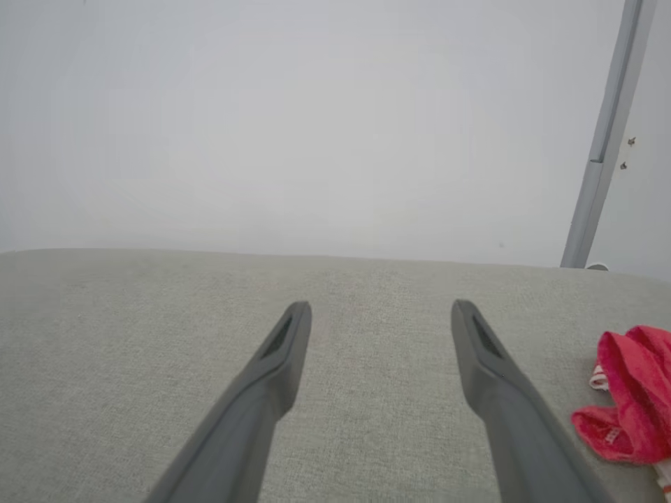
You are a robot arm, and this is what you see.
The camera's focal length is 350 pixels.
- Estimate the camera's range to point (x=491, y=205).
a: 54.5 cm
b: 26.0 cm
- a
- Where along the depth axis is point (x=87, y=162), counting from the camera?
a: 64.7 cm
b: 141.2 cm
- a
- camera to point (x=623, y=62) distance pls
a: 22.4 cm
b: 40.9 cm
c: 74.7 cm
d: 12.3 cm
- b
- Measure point (x=491, y=205) to point (x=525, y=283), straight line.
a: 23.4 cm
b: 16.6 cm
c: 11.8 cm
- a
- Quick one: how much further out is point (x=338, y=362) than point (x=414, y=418)?
a: 10.7 cm
b: 4.9 cm
c: 2.2 cm
- b
- Estimate, in the real 3D scene, the distance from point (x=414, y=418) to point (x=623, y=62).
a: 216.7 cm
b: 439.2 cm
c: 106.9 cm
d: 52.8 cm
- d
- the depth at point (x=525, y=283)?
a: 18.0 cm
b: 34.6 cm
- b
